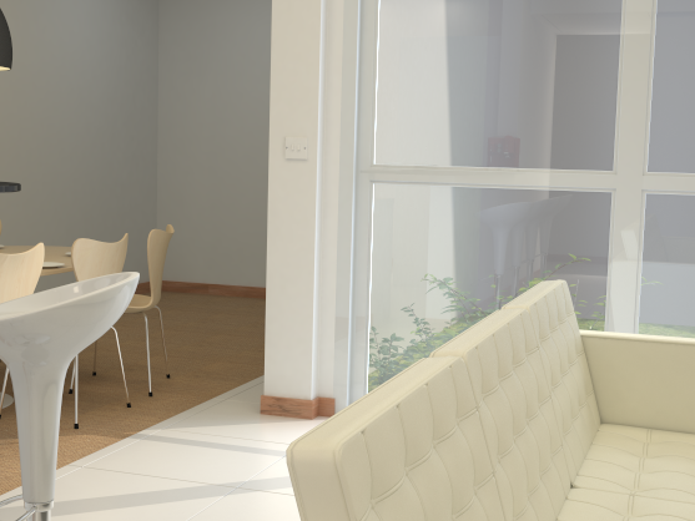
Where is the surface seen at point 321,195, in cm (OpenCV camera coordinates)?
(-13, -32, 547)

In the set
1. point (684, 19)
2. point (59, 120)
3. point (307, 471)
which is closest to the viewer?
point (307, 471)

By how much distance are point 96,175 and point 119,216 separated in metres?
0.53

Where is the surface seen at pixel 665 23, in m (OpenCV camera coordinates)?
(1.42, -1.06, 4.98)

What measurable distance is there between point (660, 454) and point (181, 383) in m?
3.50

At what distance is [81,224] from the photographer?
915 centimetres

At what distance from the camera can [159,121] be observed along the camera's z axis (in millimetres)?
10302

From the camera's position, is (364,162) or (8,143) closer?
(364,162)

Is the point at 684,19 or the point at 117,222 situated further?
the point at 117,222

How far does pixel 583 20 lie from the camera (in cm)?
509

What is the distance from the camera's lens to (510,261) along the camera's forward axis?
17.3 feet

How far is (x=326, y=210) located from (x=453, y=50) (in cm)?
99

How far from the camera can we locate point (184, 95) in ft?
33.5

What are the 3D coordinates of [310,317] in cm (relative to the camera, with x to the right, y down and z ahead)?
(-19, 28, 546)

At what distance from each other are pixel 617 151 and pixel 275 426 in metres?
2.07

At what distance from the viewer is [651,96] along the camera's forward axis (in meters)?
5.02

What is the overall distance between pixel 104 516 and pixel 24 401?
1457 millimetres

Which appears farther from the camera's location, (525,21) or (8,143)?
(8,143)

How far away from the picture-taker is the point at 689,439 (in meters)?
3.53

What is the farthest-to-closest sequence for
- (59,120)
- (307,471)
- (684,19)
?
(59,120)
(684,19)
(307,471)

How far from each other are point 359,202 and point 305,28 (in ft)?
2.91

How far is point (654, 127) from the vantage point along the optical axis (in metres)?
5.03

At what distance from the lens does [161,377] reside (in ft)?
21.2
